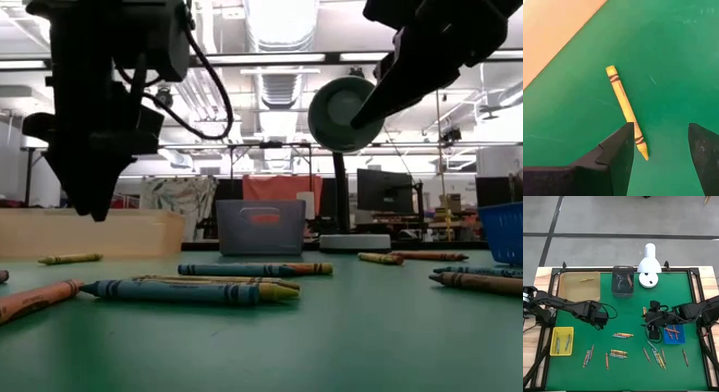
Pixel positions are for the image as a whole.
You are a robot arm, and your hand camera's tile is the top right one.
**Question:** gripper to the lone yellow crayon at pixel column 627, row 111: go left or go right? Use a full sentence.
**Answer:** Aligning the TCP with the lone yellow crayon at pixel column 627, row 111 requires a shift to the left.

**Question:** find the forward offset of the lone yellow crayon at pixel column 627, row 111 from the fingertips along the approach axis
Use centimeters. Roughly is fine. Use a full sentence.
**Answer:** Along where the gripper points, the separation between its tips and the lone yellow crayon at pixel column 627, row 111 is 5 cm.

